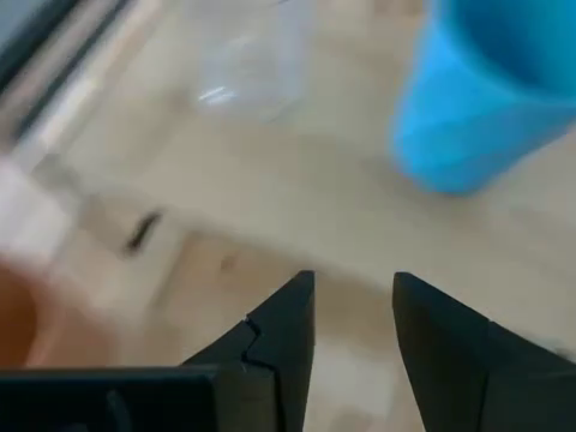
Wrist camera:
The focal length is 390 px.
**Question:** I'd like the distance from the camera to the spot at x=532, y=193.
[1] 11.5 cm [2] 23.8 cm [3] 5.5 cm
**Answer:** [2] 23.8 cm

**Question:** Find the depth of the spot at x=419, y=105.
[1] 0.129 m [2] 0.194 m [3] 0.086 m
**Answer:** [2] 0.194 m

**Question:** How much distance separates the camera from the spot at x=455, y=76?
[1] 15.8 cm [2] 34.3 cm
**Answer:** [1] 15.8 cm

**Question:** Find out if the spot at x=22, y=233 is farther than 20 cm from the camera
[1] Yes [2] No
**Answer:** [1] Yes

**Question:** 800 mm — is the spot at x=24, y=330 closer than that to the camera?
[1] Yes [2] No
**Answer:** [1] Yes

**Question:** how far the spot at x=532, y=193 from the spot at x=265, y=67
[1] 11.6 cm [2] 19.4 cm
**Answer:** [2] 19.4 cm

